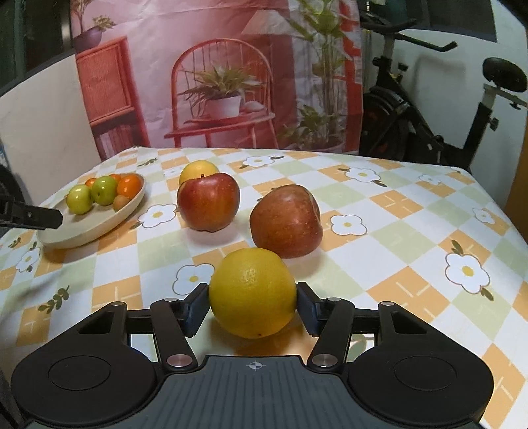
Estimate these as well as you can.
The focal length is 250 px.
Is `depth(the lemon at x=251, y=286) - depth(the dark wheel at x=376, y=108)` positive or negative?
Negative.
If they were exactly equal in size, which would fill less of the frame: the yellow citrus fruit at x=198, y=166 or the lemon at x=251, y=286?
The yellow citrus fruit.
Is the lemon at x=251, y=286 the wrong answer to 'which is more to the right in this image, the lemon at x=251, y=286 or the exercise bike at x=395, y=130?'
Yes.
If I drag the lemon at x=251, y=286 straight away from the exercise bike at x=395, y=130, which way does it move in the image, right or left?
Left.
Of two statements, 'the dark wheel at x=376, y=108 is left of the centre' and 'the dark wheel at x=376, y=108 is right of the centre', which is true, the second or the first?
The second.
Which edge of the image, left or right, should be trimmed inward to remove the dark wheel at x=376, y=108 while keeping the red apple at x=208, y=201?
Right.
